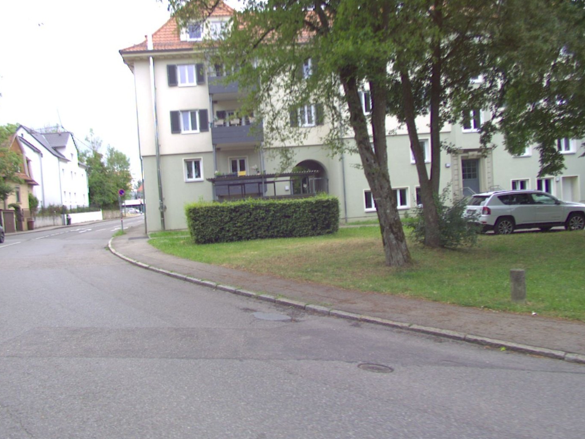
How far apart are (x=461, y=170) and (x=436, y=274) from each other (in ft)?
62.9

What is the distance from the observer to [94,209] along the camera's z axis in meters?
62.8

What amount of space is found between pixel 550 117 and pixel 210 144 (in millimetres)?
17868

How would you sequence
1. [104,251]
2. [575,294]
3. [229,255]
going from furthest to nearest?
1. [104,251]
2. [229,255]
3. [575,294]

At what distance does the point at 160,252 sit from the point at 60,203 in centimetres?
4338

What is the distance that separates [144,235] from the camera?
86.5 feet

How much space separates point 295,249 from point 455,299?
26.7ft

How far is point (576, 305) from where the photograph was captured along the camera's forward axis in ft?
21.8

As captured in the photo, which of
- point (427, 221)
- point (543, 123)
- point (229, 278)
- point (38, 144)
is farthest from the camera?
point (38, 144)

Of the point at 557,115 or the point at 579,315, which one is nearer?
the point at 579,315

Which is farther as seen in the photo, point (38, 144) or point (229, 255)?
point (38, 144)

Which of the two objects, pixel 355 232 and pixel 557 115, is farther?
pixel 355 232

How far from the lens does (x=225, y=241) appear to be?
1760 cm

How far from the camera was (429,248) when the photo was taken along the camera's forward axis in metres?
12.5

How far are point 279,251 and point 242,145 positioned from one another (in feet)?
41.4

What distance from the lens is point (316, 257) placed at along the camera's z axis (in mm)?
12790

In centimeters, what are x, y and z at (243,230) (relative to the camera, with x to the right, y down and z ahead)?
(-210, 44, 1767)

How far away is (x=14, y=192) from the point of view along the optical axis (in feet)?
118

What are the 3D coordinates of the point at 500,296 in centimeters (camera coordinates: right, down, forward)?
(349, 127, 761)

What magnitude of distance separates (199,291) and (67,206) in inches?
2115

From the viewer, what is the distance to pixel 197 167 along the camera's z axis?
97.2ft

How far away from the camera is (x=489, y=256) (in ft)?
39.6

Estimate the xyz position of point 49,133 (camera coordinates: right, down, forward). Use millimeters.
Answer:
(-41733, -14457, 69139)
